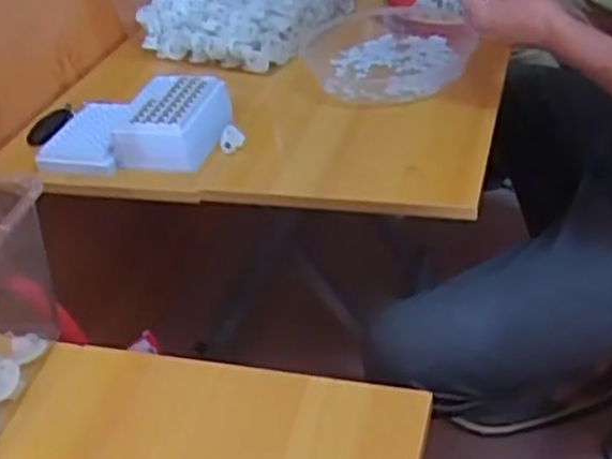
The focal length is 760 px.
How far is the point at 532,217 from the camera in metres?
1.709

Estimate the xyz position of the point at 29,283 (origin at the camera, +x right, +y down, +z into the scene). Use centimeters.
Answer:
(-30.7, 6.0, 85.5)

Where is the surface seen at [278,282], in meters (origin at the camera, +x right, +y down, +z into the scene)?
(-0.047, 0.090, 1.299)

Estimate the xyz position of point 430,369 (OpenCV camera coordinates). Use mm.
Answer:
(128, 144, 784)

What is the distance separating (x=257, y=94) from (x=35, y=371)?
0.557m

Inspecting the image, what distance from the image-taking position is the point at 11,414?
1.988 ft

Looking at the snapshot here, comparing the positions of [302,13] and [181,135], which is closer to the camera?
[181,135]

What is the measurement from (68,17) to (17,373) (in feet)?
2.374

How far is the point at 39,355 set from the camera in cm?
63.8

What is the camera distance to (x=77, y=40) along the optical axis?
120.0 cm

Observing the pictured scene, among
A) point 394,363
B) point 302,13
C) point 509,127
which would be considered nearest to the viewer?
point 394,363

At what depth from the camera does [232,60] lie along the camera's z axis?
106.8 centimetres

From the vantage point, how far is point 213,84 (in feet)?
3.057

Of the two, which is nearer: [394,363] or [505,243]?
[394,363]

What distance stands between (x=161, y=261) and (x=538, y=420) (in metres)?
0.633

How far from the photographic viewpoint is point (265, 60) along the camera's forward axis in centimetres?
104.8

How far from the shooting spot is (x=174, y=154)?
2.842 ft

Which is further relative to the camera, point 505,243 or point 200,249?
point 505,243

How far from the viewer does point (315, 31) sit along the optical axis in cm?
108.5

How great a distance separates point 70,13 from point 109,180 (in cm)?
42.5

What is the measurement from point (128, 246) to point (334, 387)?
27.92 inches

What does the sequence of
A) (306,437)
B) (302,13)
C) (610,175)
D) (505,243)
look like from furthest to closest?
(505,243) > (302,13) > (610,175) > (306,437)

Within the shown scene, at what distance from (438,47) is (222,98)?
32.4 cm
